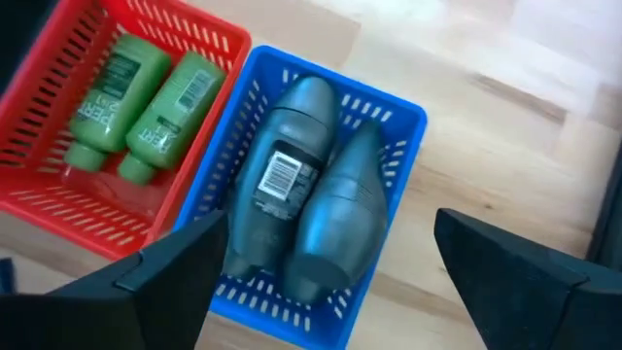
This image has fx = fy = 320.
Describe the green bottle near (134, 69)'s position with the gripper's fingertips as the reference point: three values x, y, z in cm, camera axes x forward, y left, z up.
(10.2, 12.9, 9.0)
